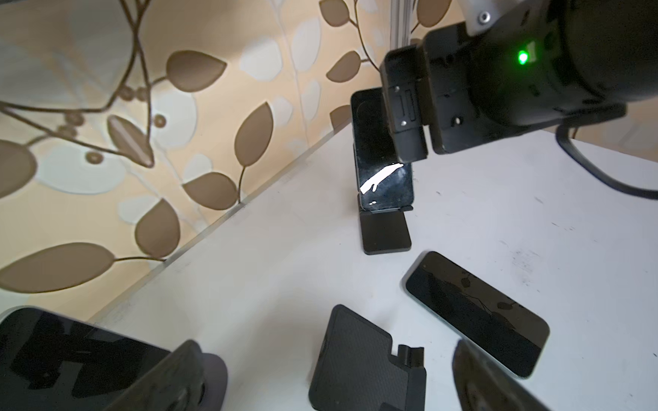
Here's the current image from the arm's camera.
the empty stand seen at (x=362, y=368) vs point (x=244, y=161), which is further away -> Point (x=244, y=161).
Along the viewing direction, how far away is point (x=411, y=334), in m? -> 0.298 meters.
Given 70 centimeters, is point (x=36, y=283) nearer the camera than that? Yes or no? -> Yes.
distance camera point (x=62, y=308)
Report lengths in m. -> 0.364 meters.
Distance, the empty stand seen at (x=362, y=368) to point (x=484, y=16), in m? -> 0.233 meters.
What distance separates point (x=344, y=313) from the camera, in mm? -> 207 millimeters.
